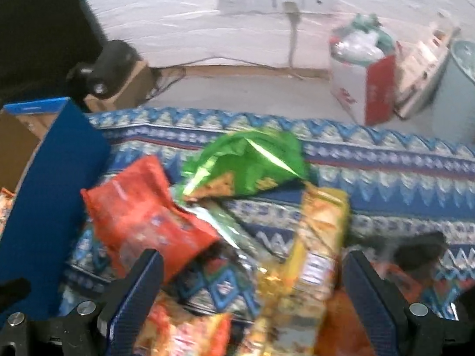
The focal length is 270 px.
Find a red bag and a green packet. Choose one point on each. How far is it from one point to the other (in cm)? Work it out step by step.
Red bag: pixel (134, 215), depth ≈ 24.5 cm
Green packet: pixel (249, 162), depth ≈ 26.1 cm
Difference across the image ≈ 12.3 cm
Depth difference = 26.1 − 24.5 = 1.6 cm
Total distance = √(difference across the image² + depth difference²) = √(12.3² + 1.6²) = 12.4 cm
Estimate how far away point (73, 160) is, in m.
0.28
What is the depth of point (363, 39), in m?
0.59
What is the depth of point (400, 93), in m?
0.69
